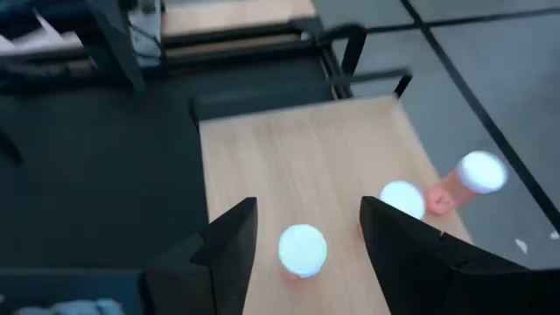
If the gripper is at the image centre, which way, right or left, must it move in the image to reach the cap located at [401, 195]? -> right
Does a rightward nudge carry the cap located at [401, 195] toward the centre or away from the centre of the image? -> away from the centre
